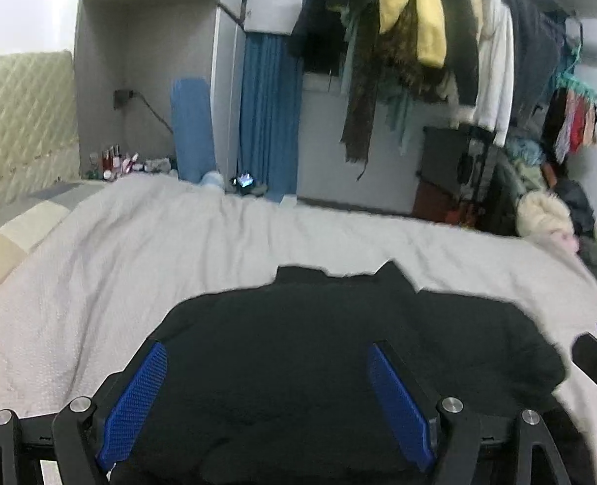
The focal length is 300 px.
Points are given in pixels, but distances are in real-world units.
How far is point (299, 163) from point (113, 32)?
4.992 ft

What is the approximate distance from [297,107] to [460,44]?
1172 millimetres

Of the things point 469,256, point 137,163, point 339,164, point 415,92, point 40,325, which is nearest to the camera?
point 40,325

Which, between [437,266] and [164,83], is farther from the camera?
[164,83]

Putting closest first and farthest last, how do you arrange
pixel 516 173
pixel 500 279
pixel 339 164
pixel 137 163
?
pixel 500 279 → pixel 137 163 → pixel 516 173 → pixel 339 164

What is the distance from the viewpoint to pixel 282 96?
6.023 ft

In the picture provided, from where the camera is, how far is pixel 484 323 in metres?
0.269

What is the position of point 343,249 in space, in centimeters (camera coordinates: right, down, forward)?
(10.0, 1.4, 66.0)

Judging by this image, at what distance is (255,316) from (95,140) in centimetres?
115.4

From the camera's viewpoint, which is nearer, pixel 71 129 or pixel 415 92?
pixel 71 129

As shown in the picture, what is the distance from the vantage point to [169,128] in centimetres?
122.0

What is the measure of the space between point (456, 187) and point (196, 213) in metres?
1.636

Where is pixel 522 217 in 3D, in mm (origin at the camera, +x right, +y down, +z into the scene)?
(1402, -172, 1501)

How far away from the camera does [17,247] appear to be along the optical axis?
1.207 feet

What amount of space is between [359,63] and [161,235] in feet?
3.965

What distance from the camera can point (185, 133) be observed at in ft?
3.001

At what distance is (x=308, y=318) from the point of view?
264mm

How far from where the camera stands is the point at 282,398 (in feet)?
0.653

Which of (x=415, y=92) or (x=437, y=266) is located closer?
(x=437, y=266)

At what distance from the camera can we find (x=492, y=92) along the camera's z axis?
1.067m

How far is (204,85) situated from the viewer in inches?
41.92

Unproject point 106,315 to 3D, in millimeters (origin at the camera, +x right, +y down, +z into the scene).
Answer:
(-276, 104, 368)

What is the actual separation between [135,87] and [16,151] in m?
0.736
